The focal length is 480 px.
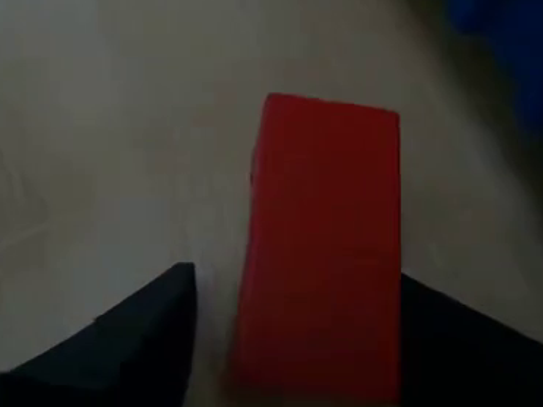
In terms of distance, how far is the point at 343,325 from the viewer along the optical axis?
88mm

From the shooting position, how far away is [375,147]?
10.1cm

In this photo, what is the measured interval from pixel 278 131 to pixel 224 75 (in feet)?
0.16

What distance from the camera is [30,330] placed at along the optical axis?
106mm

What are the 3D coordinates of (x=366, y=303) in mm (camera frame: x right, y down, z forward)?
(18, 19, 90)

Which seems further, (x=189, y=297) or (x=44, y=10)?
(x=44, y=10)

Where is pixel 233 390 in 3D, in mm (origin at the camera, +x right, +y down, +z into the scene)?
(-9, 43, 108)

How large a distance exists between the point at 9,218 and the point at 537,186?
14.5 cm

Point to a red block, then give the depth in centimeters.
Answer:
(321,239), 9.3 centimeters

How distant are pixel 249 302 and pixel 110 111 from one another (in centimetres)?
7.4

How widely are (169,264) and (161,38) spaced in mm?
70

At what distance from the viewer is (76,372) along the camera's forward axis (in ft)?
0.19

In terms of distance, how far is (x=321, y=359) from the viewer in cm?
8.5

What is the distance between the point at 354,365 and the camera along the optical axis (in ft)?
0.28

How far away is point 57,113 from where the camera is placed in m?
0.13

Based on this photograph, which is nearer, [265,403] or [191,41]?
[265,403]

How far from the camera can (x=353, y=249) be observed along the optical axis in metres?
0.09

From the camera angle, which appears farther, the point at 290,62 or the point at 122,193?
the point at 290,62
